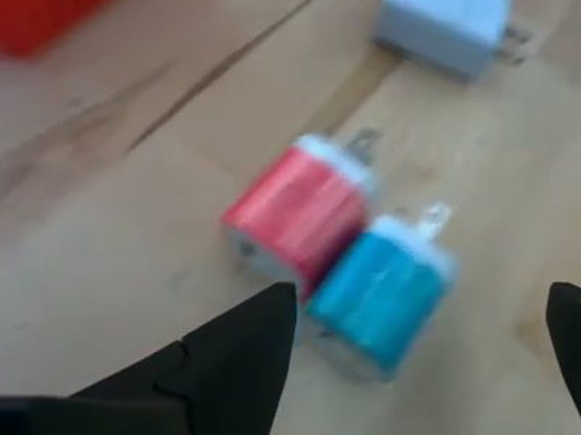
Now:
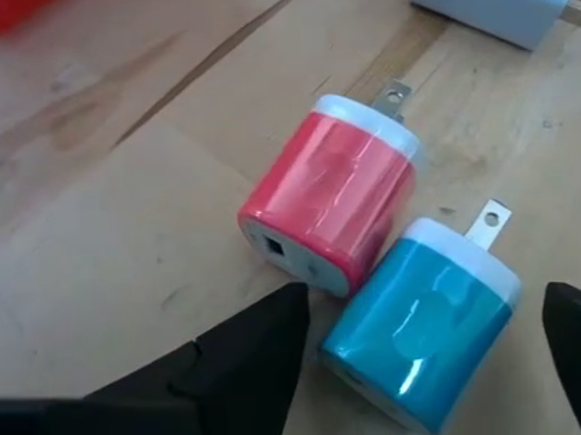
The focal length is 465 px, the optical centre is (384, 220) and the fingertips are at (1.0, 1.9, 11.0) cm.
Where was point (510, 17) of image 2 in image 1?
[452, 56]
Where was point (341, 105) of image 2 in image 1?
[315, 145]
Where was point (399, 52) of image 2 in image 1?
[361, 83]
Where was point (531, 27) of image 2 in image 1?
[470, 64]
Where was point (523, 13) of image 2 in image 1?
[461, 53]
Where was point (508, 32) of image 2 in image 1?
[453, 65]
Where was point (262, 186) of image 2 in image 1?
[243, 201]
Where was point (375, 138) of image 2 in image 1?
[339, 175]
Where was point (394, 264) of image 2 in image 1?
[359, 252]
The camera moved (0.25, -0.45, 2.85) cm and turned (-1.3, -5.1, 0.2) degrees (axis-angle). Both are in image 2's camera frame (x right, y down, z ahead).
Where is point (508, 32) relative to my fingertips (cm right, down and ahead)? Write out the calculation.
Same point in image 1: (453, 65)
Lens distortion: small
Corrected for the turn = (453, 65) rotated by (1.3, 5.1, -0.2) degrees = (496, 50)
Parallax in y = 50 − 32 = 18 px
Pixels from centre = 50 − 220 = -170 px
Depth = (focal length × move down − pixels from centre × move ahead) / parallax = (465 × (-0.45) − (-170) × 2.85) / 18 = (-209.25 − (-484.5)) / 18 = 275.25 / 18 = 15.3 cm
Right of the camera = (x − centre x) × depth / focal length = (508 − 384) × 15.3 / 465 = 4.1 cm
Down from the camera = (y − centre y) × depth / focal length = (32 − 220) × 15.3 / 465 = -6.2 cm
From the fingertips = (right, down, depth) − fingertips = (4.1, -6.2, 15.3) − (1.0, 1.9, 11.0) = (3.1, -8.1, 4.3) cm
Would the fingertips close on that exact spot? no
